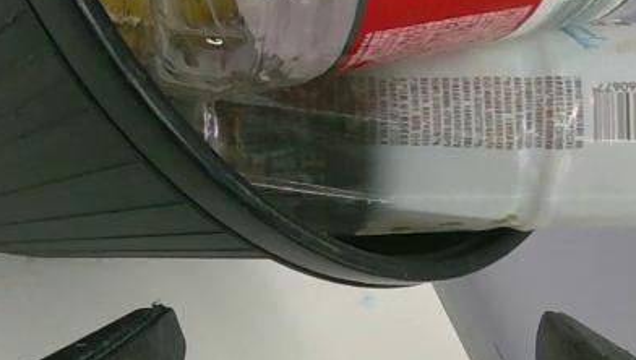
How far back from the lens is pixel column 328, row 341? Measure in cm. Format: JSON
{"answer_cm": 52.6}

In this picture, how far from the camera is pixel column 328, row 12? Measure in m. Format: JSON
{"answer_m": 0.153}

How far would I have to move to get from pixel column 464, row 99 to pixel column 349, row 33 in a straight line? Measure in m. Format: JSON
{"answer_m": 0.049}

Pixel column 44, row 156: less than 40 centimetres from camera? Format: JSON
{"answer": true}

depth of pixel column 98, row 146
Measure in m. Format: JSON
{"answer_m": 0.185}

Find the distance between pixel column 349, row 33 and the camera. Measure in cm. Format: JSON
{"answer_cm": 15.7}

